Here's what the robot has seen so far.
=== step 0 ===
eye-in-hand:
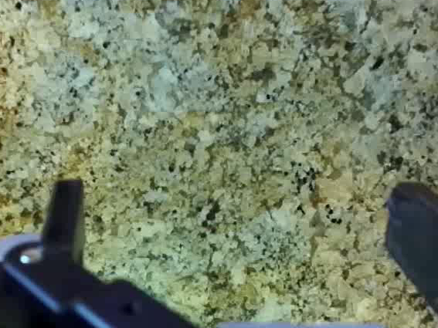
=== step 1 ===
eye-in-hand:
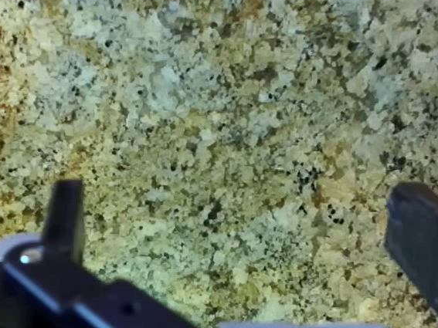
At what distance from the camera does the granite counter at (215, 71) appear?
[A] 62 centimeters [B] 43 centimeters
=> B
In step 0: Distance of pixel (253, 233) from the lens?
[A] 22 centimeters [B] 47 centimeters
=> B
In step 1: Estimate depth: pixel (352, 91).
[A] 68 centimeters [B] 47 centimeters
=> B
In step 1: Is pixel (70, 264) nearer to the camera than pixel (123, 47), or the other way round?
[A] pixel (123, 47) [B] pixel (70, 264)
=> B
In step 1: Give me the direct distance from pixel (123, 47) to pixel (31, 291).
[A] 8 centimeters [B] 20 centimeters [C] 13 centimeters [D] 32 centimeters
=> D
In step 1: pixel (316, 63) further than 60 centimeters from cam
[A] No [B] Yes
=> A
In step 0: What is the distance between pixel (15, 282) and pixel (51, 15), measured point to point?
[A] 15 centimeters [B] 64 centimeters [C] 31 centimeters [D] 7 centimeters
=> C
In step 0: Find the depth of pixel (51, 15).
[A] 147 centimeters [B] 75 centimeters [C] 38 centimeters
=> C
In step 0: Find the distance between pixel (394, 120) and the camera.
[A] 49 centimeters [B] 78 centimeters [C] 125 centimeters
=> A
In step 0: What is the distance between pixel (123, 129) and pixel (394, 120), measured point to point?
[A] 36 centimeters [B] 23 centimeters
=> B
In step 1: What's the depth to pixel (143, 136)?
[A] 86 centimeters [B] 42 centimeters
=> B
